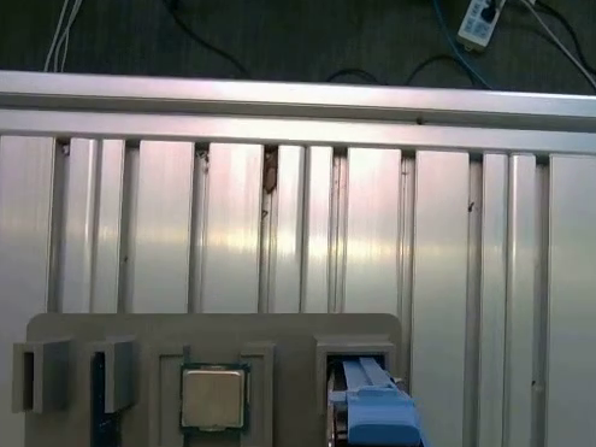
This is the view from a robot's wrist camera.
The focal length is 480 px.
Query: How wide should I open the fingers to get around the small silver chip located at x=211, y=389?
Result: 0.033 m
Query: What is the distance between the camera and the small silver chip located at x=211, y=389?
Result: 0.249 m
